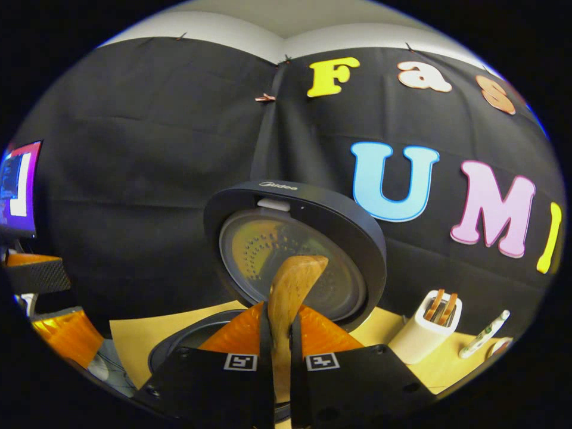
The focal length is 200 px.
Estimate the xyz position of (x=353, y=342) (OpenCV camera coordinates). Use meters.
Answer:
(0.036, 0.076, 0.073)

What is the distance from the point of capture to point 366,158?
2.100 feet

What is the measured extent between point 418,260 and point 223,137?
3.786ft

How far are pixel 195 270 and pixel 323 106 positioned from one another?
121.3cm

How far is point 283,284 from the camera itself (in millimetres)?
108

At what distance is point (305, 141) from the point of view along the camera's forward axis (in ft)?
2.605

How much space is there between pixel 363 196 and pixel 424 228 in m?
0.266

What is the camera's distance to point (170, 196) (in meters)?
0.870

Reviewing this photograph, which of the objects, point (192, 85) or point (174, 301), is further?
point (174, 301)

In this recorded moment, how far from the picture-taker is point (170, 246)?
0.898 m

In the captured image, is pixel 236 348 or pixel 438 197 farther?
pixel 438 197

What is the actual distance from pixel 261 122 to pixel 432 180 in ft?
3.205

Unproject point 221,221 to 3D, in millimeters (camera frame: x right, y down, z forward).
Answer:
(-83, 11, 238)

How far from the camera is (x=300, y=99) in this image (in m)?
0.799

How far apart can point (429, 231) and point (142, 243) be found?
50.27 inches

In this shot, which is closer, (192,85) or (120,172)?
(120,172)

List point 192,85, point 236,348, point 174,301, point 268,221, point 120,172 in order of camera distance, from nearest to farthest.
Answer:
1. point 236,348
2. point 268,221
3. point 120,172
4. point 192,85
5. point 174,301

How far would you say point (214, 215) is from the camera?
235 mm

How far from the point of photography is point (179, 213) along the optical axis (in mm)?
916

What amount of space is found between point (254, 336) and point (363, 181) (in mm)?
686

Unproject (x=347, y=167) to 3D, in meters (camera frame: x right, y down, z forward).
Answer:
(0.238, -0.209, 0.695)

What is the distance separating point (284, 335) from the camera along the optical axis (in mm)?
96

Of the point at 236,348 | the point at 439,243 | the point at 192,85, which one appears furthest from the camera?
the point at 192,85
